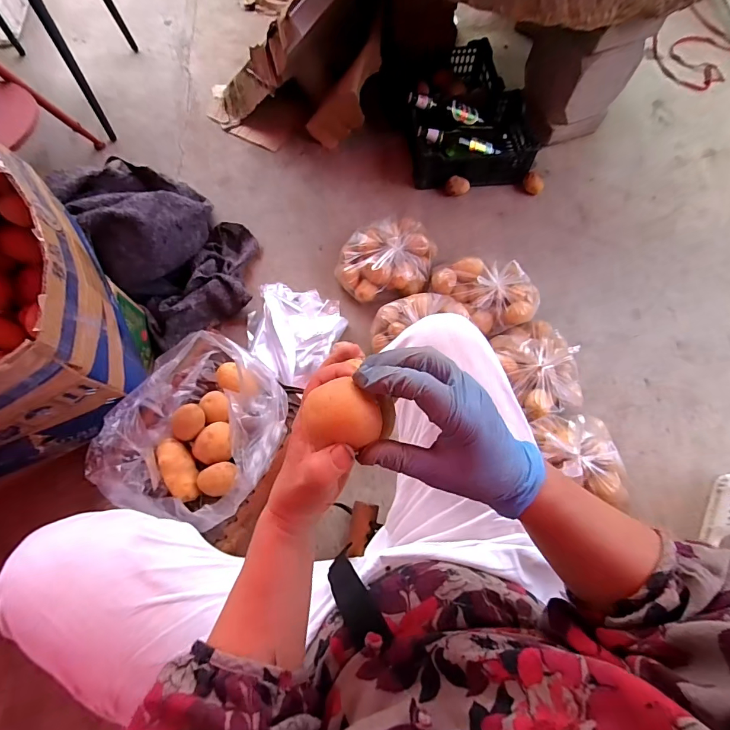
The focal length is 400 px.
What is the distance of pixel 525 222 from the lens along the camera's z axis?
1146 mm

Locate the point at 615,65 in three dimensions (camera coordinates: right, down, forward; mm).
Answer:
(634, -756, 1006)

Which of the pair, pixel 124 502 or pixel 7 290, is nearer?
pixel 124 502

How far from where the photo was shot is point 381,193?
1.195 metres

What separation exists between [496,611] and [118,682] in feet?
1.124

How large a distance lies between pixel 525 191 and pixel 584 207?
6.53 inches

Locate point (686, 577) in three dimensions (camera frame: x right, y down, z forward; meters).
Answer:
(0.229, 0.151, 0.284)

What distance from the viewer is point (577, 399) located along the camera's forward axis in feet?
2.873

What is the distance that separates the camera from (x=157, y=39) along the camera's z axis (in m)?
1.415

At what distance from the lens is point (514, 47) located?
1.340 metres

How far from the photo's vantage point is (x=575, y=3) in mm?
846

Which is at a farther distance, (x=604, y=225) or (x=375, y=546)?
(x=604, y=225)

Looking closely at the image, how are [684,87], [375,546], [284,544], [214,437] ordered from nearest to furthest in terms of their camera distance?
[284,544] < [375,546] < [214,437] < [684,87]

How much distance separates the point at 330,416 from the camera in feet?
0.844

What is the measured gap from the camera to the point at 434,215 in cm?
116.2

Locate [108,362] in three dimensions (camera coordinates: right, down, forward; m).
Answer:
(-0.353, -0.004, 0.548)

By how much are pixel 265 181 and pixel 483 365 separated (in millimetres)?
1008

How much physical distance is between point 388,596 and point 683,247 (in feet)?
3.926

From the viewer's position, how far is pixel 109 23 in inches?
56.36

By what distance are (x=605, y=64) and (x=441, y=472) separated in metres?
1.240

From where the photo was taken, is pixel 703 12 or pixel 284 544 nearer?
pixel 284 544

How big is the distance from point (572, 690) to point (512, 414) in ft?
0.943

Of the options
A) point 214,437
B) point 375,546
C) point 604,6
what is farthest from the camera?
point 604,6
